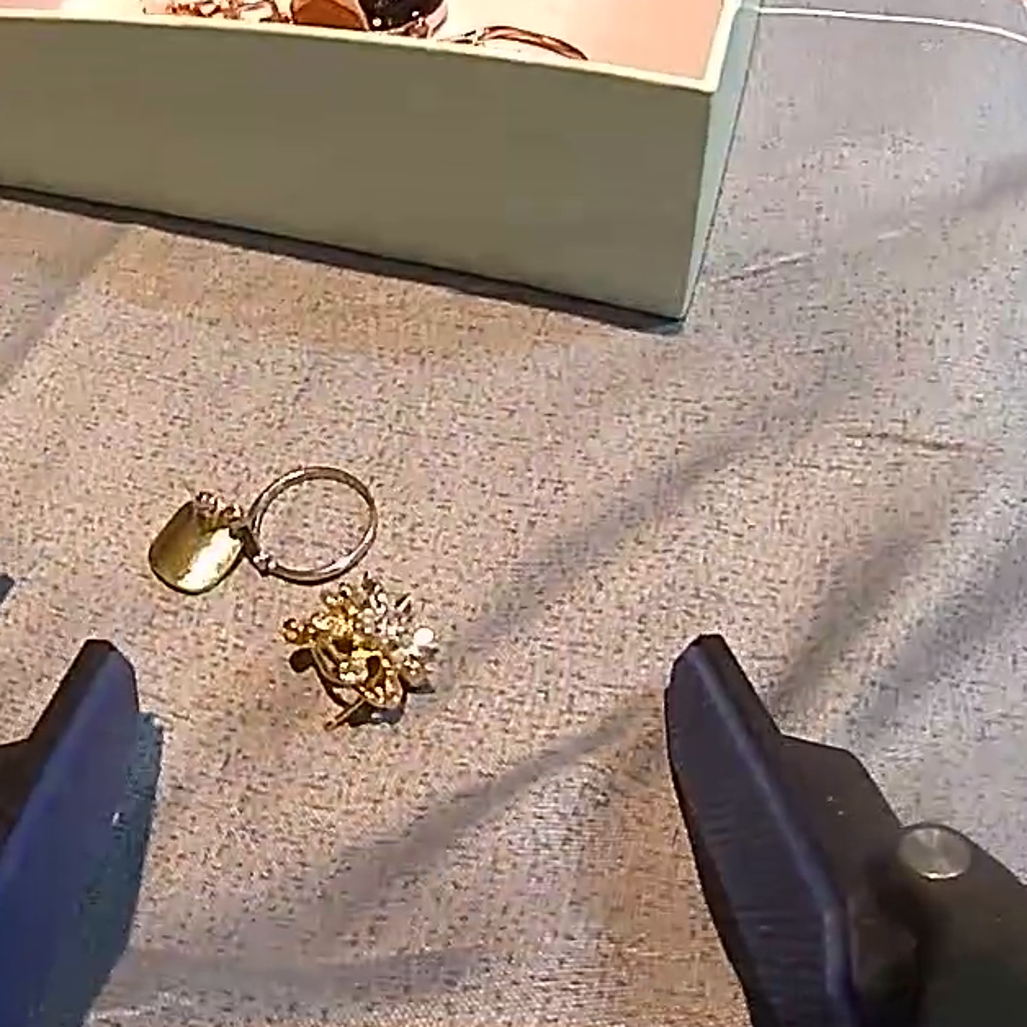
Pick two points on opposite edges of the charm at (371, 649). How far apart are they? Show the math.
Real size ≈ 1.5 cm
Edges: (317, 680), (419, 623)
Size in the image = √((419 − 317)² + (680 − 623)²) = 117 px
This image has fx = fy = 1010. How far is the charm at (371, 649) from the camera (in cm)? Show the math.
Distance from the camera = focal length × real size / size in the image = 1010 × 1.5 / 117 = 12.9 cm
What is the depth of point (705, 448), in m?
0.146
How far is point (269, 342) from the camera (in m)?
0.174
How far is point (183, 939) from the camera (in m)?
0.107
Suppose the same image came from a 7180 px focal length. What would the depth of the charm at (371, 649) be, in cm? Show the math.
Distance from the camera = focal length × real size / size in the image = 7180 × 1.5 / 117 = 92.1 cm
